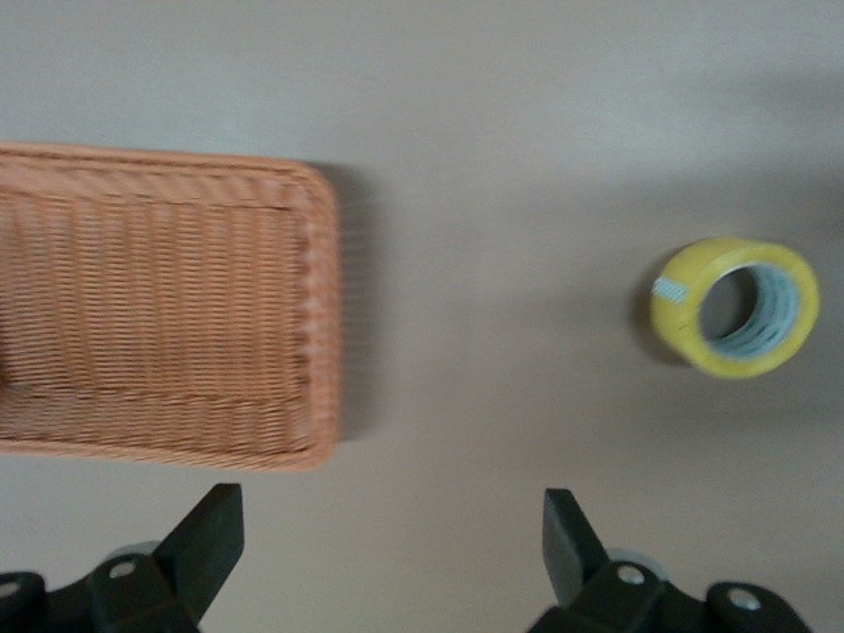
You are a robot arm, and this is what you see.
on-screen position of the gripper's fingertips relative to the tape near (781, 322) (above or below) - Below.
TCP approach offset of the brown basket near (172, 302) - 27.8 cm.
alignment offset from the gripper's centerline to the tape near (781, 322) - 29.2 cm to the right, 4.1 cm up.
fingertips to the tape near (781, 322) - 38.1 cm.
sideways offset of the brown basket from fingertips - 20.8 cm to the left.
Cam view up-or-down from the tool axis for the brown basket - Up.
